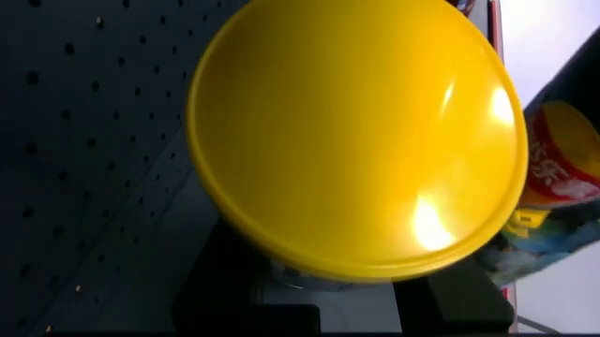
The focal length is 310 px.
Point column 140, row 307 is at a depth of 0.244 m.
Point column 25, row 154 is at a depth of 0.170 m.
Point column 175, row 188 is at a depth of 0.292 m.
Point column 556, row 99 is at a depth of 0.139 m.
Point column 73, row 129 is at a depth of 0.189 m.
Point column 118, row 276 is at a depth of 0.250 m.
